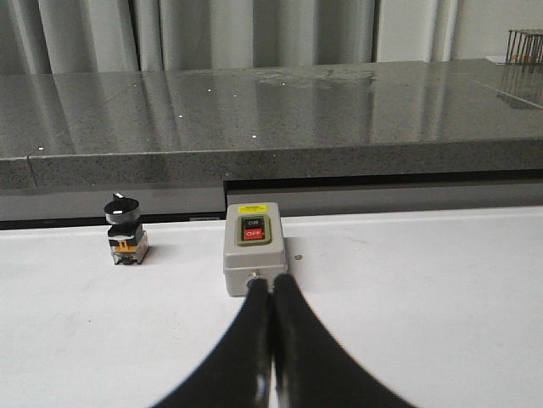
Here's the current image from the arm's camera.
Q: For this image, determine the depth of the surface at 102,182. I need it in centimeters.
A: About 50.3 centimeters.
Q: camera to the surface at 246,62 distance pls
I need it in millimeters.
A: About 1070 millimeters.
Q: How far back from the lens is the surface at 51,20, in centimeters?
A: About 99.8 centimeters.
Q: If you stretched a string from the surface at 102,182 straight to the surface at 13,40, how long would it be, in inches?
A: About 30.4 inches.
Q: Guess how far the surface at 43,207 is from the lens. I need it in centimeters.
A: About 52.7 centimeters.
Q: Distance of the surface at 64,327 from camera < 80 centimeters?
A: Yes.
